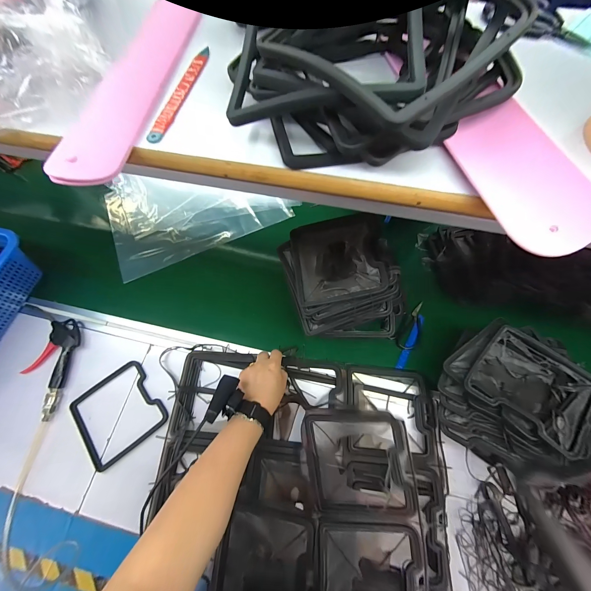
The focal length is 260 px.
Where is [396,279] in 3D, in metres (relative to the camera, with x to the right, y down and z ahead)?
(0.157, -0.024, 0.397)

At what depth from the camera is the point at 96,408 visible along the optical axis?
49.6cm

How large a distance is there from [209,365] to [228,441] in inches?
8.10

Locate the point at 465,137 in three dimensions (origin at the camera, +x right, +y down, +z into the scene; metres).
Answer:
(0.137, -0.127, 0.205)

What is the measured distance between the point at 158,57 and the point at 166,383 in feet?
1.644

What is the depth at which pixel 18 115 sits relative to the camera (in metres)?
0.238

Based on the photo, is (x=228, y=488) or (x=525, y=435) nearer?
(x=228, y=488)

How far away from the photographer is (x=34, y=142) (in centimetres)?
24.4

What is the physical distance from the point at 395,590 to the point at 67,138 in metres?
0.685

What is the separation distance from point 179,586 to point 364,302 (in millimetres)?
374

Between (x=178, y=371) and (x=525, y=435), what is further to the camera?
(x=178, y=371)

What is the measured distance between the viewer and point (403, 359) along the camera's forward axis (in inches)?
20.41

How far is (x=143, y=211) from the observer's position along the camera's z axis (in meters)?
0.688

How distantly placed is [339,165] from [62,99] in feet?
0.905

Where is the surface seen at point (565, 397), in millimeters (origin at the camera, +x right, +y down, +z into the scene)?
(399, 150, 377)

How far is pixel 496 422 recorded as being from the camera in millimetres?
382

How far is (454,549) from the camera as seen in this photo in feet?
1.321

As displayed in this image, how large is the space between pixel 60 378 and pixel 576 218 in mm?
761

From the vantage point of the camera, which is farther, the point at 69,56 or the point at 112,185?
the point at 112,185

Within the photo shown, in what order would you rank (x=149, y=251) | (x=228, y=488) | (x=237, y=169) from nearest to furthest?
(x=237, y=169), (x=228, y=488), (x=149, y=251)

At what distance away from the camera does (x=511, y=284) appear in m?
0.488

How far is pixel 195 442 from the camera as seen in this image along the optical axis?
0.481 m

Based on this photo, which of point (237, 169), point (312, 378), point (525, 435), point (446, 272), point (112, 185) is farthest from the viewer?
point (112, 185)
